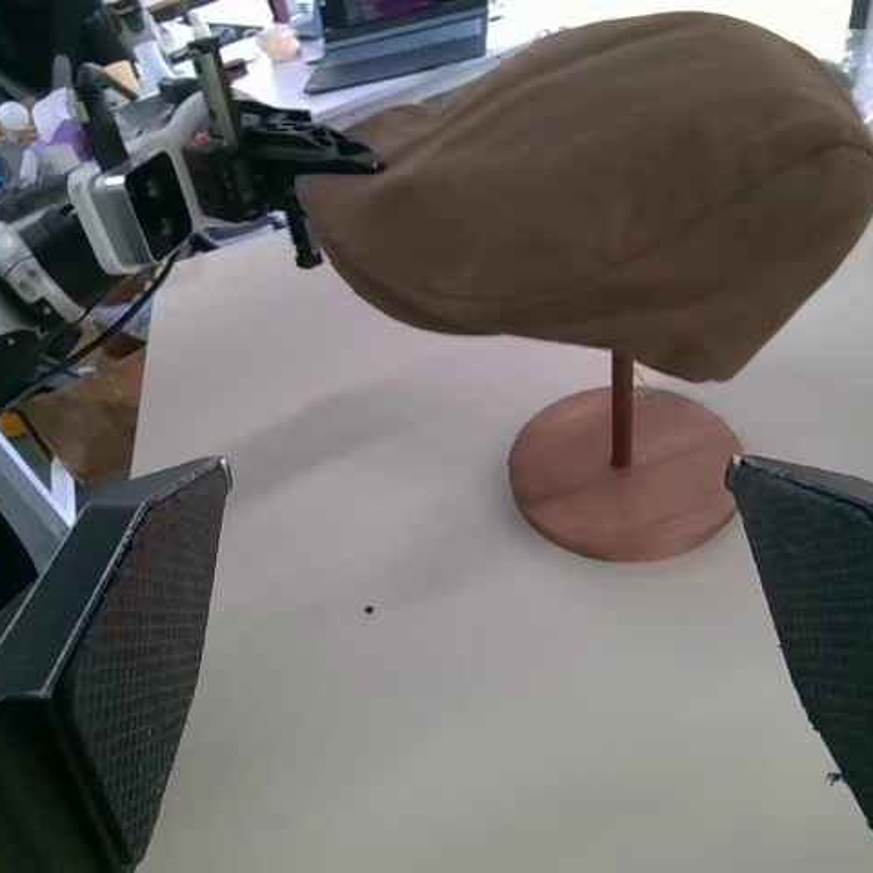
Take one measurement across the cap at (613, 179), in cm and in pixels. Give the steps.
Actual span: about 24.0 cm
Opposite edges: (348, 129), (864, 228)
Apparent span = sqrt((864 - 348)^2 + (228 - 129)^2) = 525 px
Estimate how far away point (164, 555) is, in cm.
7.7
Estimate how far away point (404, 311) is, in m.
0.34
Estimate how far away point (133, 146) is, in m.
0.38
